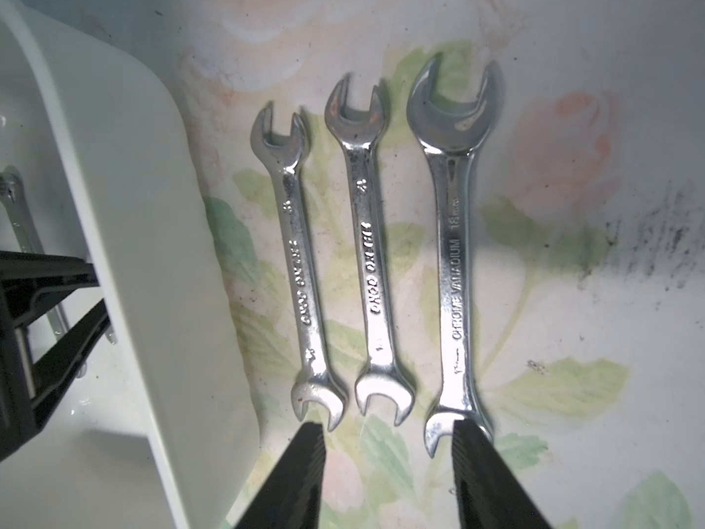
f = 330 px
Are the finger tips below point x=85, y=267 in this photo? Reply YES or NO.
YES.

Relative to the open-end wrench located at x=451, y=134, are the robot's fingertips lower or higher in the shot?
Lower.

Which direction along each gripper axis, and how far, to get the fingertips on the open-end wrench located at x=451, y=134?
29 millimeters to the right / 64 millimeters up / 79 millimeters forward.

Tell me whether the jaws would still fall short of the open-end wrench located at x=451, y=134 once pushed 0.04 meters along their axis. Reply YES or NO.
YES.

